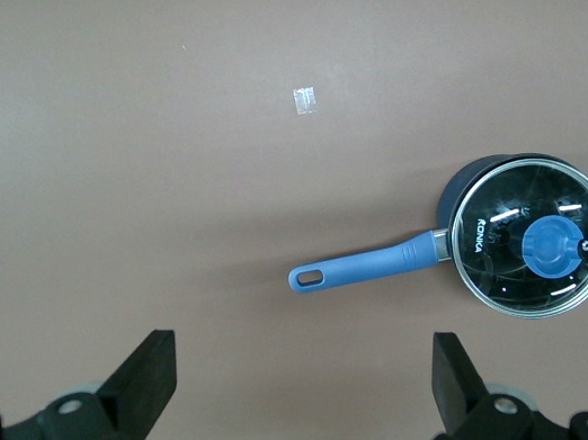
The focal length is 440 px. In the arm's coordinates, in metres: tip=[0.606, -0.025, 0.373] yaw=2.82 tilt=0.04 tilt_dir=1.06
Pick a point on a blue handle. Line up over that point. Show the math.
Blue handle: pixel (416, 254)
Going straight down, the gripper lands at: (327, 188)
Error right in the picture ≈ 0.094 m
Error up in the picture ≈ -0.060 m
Picture right, in the arm's axes = (cos(yaw), sin(yaw)) = (cos(2.82), sin(2.82)) = (-0.949, 0.316)
Picture up, in the arm's axes = (-sin(yaw), cos(yaw)) = (-0.316, -0.949)
Move = error right · picture right + error up · picture up = 0.094 · (-0.949, 0.316) + (-0.060) · (-0.316, -0.949) = (-0.070, 0.087) m
New position = tip + move = (0.606, -0.025) + (-0.070, 0.087) = (0.536, 0.062) m
Distance to move = √((-0.070)² + 0.087²) = 0.112 m
Lined up to begin with (within 0.02 m)? 0.112 ≥ 0.02, so no
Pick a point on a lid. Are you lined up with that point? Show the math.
Lid: pixel (531, 230)
Going straight down, the gripper lands at: (327, 188)
Error right in the picture ≈ 0.200 m
Error up in the picture ≈ -0.026 m
Picture right, in the arm's axes = (cos(yaw), sin(yaw)) = (cos(2.82), sin(2.82)) = (-0.949, 0.316)
Picture up, in the arm's axes = (-sin(yaw), cos(yaw)) = (-0.316, -0.949)
Move = error right · picture right + error up · picture up = 0.200 · (-0.949, 0.316) + (-0.026) · (-0.316, -0.949) = (-0.182, 0.088) m
New position = tip + move = (0.606, -0.025) + (-0.182, 0.088) = (0.424, 0.063) m
Distance to move = √((-0.182)² + 0.088²) = 0.202 m
Lined up (within 0.02 m)? 0.202 ≥ 0.02, so no
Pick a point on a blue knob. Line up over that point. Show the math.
Blue knob: pixel (551, 239)
Going straight down, the gripper lands at: (327, 188)
Error right in the picture ≈ 0.217 m
Error up in the picture ≈ -0.035 m
Picture right, in the arm's axes = (cos(yaw), sin(yaw)) = (cos(2.82), sin(2.82)) = (-0.949, 0.316)
Picture up, in the arm's axes = (-sin(yaw), cos(yaw)) = (-0.316, -0.949)
Move = error right · picture right + error up · picture up = 0.217 · (-0.949, 0.316) + (-0.035) · (-0.316, -0.949) = (-0.195, 0.102) m
New position = tip + move = (0.606, -0.025) + (-0.195, 0.102) = (0.411, 0.077) m
Distance to move = √((-0.195)² + 0.102²) = 0.220 m
Lined up to begin with (within 0.02 m)? 0.220 ≥ 0.02, so no
